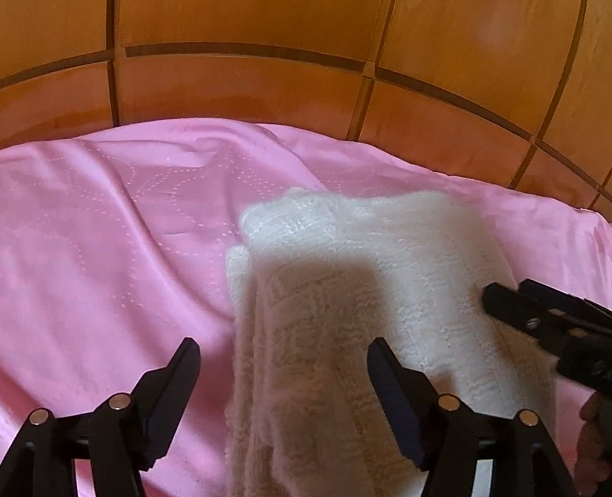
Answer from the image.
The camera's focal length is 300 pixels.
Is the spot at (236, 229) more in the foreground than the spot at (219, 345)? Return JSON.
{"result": false}

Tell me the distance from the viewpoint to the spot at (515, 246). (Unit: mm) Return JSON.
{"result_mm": 362}

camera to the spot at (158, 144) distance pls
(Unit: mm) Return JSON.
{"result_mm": 329}

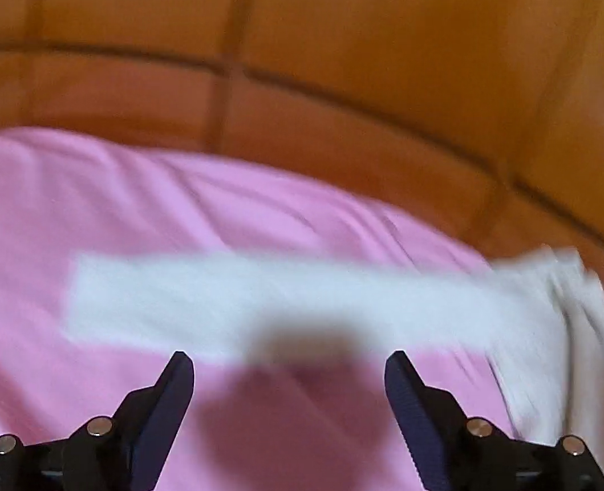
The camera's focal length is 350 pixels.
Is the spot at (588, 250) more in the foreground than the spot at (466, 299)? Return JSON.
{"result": false}

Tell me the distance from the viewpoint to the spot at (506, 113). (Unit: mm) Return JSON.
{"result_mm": 318}

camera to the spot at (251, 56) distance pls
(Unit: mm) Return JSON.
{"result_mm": 326}

